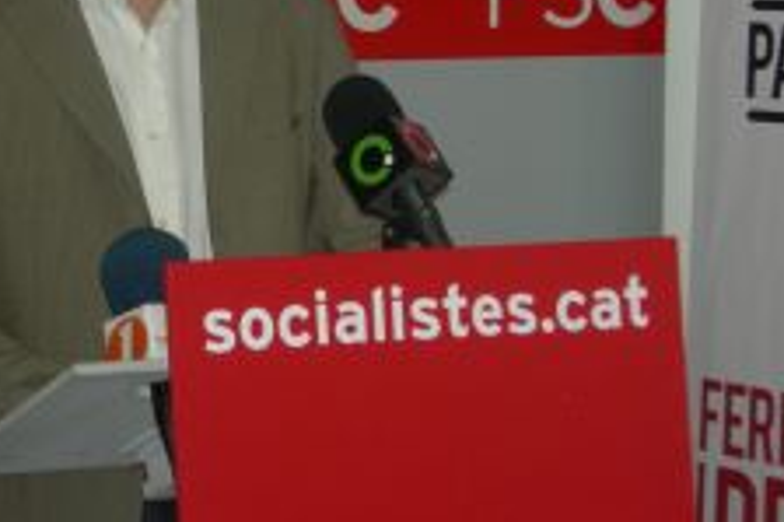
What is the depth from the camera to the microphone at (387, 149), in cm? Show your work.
Opposite edges: (344, 77), (448, 246)
Actual size across the line of sight ≈ 15.9 cm
Apparent size = √((448 − 344)² + (246 − 77)²) = 198 px
Focal length ≈ 3080 px
Depth = focal length × actual size ÷ apparent size = 3080 × 15.9 ÷ 198 = 247.3 cm
